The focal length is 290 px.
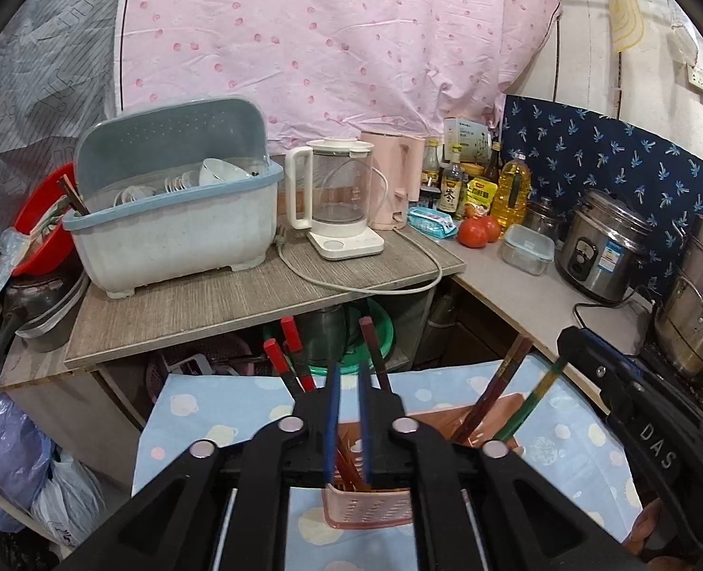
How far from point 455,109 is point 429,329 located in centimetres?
79.4

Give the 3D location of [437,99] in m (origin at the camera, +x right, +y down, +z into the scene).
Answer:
(0.294, -0.638, 0.816)

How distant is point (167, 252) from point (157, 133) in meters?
0.30

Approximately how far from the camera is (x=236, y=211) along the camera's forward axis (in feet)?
1.40

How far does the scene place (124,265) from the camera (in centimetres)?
37.5

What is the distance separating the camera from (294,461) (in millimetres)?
66

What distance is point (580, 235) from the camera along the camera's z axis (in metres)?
0.57

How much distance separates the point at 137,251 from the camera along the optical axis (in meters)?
0.37

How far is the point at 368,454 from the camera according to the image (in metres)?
0.07

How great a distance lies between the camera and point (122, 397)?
1.372 feet

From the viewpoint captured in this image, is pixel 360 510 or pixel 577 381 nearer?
pixel 360 510

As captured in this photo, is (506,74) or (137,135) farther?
(506,74)

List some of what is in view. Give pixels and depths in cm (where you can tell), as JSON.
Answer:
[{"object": "wooden shelf", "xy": [235, 307], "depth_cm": 43.3}, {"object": "pink kettle", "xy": [396, 175], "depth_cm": 63.7}, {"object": "green chopstick", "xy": [535, 399]}, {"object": "grey-blue dish drainer", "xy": [174, 231], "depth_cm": 39.1}, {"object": "glass kettle", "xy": [339, 203]}, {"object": "pink slotted utensil basket", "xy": [372, 510], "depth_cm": 18.9}]

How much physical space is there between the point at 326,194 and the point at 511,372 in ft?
1.56

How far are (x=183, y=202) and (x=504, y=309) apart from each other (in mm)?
603

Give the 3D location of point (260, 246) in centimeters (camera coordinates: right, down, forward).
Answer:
(-16.4, -7.0, 50.4)

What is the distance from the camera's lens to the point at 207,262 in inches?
18.28

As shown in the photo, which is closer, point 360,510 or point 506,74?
point 360,510
